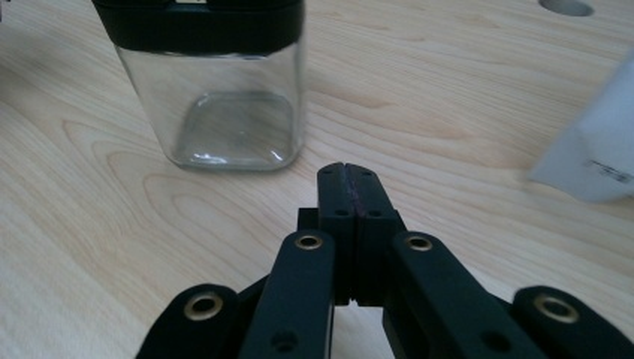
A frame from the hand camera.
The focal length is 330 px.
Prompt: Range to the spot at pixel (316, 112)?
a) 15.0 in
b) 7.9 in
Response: b

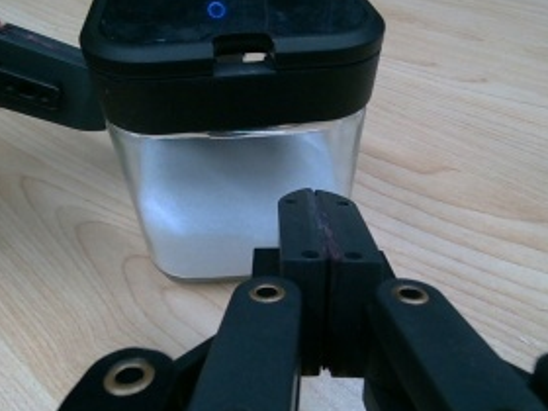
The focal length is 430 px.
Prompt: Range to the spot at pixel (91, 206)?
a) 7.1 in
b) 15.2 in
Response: a

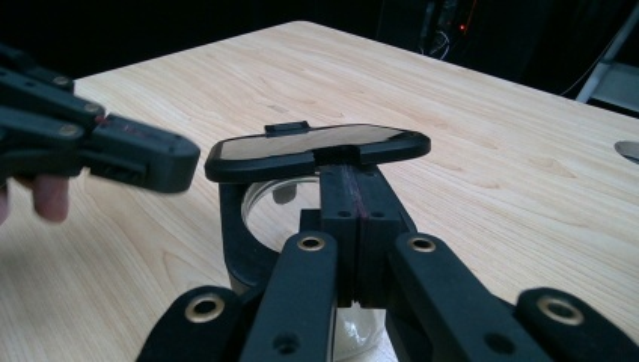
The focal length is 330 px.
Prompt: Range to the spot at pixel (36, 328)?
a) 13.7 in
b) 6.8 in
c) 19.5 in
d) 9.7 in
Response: b

